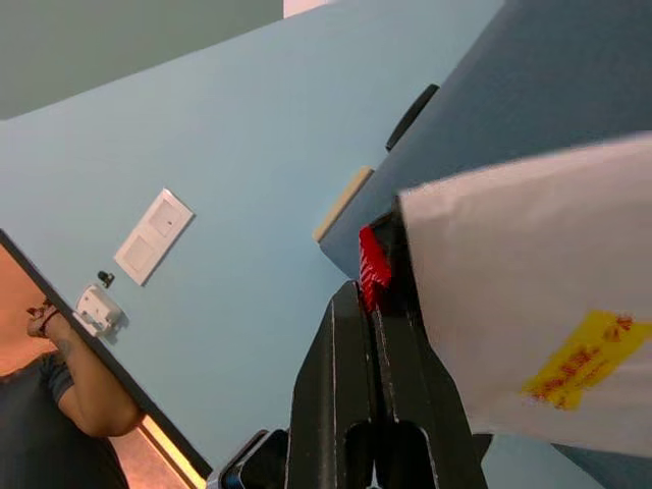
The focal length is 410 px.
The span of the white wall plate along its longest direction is 17.3 cm.
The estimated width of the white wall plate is 8.2 cm.
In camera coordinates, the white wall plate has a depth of 77.8 cm.
